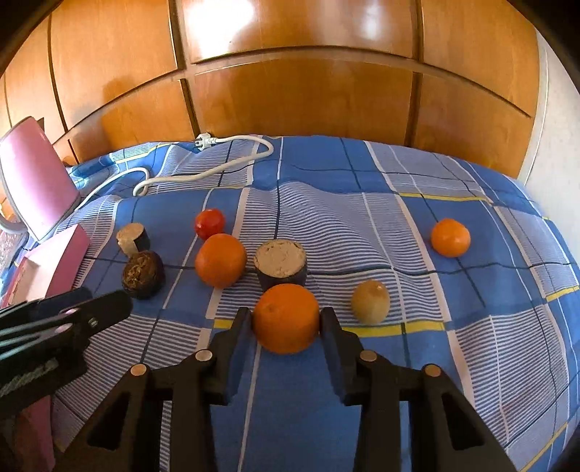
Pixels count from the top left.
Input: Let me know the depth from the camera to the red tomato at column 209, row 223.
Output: The depth is 181 mm.
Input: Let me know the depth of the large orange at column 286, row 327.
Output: The depth is 104 mm.
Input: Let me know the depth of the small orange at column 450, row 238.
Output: The depth is 147 mm.
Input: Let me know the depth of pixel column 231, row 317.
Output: The depth is 141 mm.
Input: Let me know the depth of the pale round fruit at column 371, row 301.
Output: The depth is 124 mm.
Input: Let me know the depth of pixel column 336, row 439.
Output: The depth is 84 mm.
